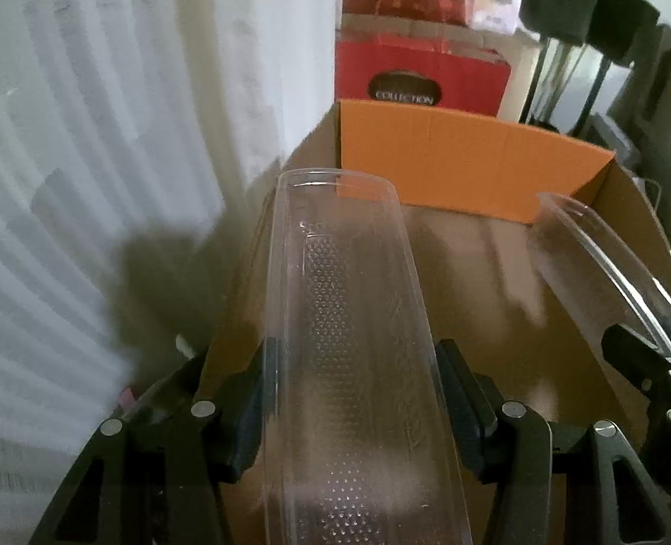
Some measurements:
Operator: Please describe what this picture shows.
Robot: A black gripper holds a long transparent plastic container above an open cardboard box, beside a white curtain and with a red box in the background.
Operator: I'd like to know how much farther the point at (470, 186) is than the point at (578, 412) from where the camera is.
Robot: 10.6 centimetres
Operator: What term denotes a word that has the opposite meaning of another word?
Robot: An antonym
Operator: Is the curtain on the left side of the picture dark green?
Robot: No, the curtain is white.
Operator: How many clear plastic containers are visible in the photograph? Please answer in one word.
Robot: Two
